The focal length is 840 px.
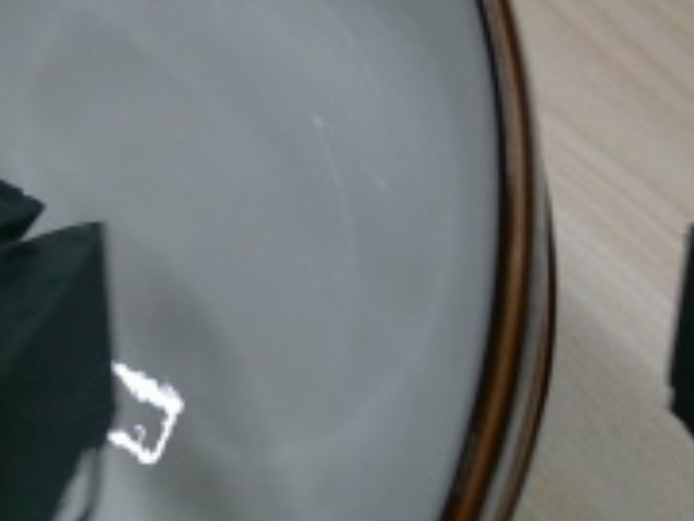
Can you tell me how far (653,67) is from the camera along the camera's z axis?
8.52 inches

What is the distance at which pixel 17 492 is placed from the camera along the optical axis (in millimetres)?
68

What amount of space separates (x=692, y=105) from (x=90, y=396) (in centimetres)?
17.8

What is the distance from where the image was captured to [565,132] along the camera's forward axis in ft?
0.687

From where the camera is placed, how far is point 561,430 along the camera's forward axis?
179mm

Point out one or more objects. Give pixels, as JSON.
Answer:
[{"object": "bowl", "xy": [182, 5]}]

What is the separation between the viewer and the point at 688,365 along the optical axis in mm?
97

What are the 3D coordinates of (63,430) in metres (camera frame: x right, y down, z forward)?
(-0.027, 0.016, 0.079)

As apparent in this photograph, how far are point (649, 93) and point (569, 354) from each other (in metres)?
0.075

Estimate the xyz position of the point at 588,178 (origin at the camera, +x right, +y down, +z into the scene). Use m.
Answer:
(0.059, -0.020, 0.204)

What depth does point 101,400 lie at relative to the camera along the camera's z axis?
3.52 inches

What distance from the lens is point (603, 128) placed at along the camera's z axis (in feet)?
0.687

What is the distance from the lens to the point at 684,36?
8.68 inches
